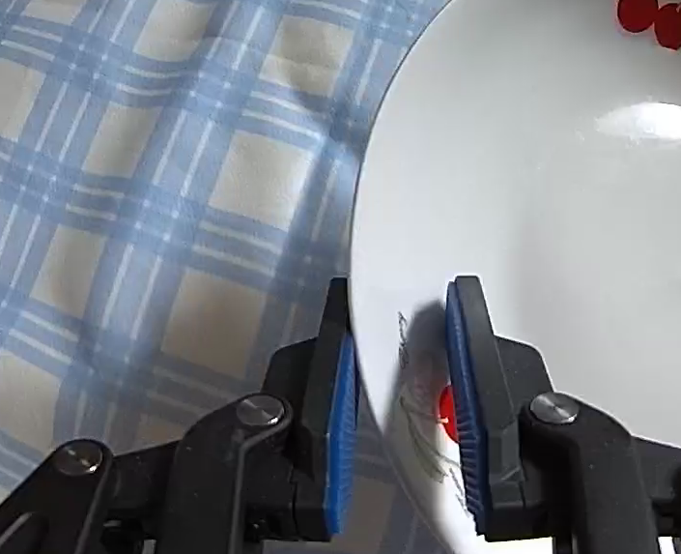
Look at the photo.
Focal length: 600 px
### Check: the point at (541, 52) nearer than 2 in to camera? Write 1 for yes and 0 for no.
0

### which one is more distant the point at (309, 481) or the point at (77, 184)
The point at (77, 184).

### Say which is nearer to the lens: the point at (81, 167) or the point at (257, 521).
The point at (257, 521).

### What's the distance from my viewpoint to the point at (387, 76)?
8.0 in.

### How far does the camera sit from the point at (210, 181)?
7.7 in.

